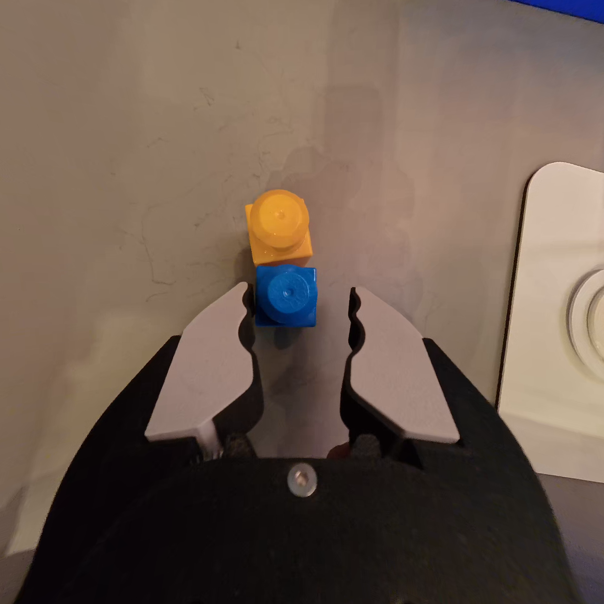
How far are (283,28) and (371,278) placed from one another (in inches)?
7.31

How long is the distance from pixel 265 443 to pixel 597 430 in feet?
0.78

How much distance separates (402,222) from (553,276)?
12.0 centimetres

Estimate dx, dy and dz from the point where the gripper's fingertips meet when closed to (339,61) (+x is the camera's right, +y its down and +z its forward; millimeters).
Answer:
(26, -164, 36)

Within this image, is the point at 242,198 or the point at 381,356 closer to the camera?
the point at 381,356

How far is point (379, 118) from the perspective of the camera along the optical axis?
18.2cm

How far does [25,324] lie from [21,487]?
93 mm

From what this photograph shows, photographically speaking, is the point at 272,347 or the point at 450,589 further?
the point at 272,347

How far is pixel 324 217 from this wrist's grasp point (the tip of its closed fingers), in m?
0.06

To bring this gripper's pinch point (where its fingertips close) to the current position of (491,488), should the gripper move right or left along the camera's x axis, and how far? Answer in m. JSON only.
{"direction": "right", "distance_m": 0.039}

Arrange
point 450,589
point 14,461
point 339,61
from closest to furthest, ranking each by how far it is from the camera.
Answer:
1. point 450,589
2. point 14,461
3. point 339,61

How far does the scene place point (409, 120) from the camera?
0.18m

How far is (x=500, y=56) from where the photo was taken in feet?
0.64

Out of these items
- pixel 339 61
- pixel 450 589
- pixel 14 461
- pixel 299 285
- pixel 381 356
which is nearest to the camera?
pixel 450 589

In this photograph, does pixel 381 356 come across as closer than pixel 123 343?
Yes

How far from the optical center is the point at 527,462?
2.24 inches

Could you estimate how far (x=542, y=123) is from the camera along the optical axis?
0.20 meters

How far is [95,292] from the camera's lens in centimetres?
15.5

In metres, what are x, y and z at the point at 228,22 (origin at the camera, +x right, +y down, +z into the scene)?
(-0.050, -0.191, 0.173)

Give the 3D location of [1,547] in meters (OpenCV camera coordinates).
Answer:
(-0.168, 0.137, 0.141)

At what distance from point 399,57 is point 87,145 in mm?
223

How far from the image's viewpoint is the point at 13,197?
15.3 centimetres

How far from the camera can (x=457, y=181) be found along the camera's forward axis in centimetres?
18.6

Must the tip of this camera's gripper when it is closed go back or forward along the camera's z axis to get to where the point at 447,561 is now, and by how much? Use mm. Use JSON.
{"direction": "back", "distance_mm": 104}

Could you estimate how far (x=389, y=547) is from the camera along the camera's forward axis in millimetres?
42

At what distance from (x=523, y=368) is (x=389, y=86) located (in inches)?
8.81

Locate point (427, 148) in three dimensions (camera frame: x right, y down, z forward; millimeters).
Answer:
(91, -112, 185)
